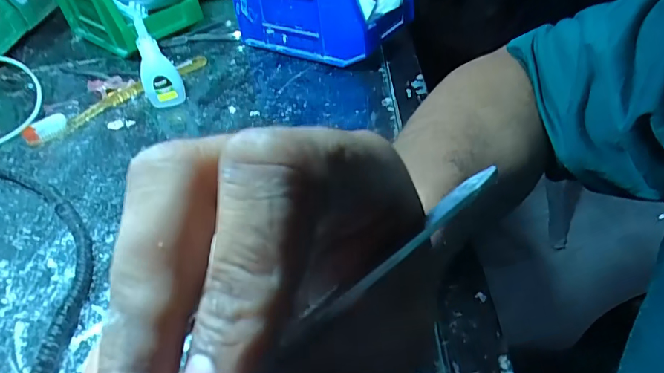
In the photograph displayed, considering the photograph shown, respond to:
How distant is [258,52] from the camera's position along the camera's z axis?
0.51 metres

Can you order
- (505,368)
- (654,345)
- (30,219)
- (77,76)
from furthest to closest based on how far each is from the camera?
(77,76), (30,219), (654,345), (505,368)

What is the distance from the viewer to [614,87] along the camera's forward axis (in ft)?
0.85

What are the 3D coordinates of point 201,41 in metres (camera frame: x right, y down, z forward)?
(-0.155, -0.173, 0.545)

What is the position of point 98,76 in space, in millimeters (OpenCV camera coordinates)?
(-253, -119, 496)

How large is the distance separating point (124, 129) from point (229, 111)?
9.7cm

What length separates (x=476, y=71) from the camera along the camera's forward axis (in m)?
0.32

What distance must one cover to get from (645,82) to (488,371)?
0.567 feet

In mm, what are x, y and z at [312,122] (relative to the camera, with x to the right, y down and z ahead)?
(-18, -58, 411)

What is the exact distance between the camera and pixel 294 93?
1.421 feet

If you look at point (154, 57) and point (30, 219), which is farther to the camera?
point (154, 57)

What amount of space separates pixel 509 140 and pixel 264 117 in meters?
0.22

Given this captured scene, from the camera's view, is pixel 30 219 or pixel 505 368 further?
pixel 30 219

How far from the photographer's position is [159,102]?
17.18 inches

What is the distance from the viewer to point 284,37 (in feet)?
1.59

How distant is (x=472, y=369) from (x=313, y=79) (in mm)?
315

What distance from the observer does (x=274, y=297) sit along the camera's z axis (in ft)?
0.26

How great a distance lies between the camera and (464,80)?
0.999 ft

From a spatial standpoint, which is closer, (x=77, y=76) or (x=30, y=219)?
(x=30, y=219)

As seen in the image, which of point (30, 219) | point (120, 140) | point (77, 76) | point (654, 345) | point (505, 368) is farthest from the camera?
point (77, 76)

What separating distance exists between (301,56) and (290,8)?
49mm

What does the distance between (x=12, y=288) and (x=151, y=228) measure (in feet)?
0.91

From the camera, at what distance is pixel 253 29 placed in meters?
0.51
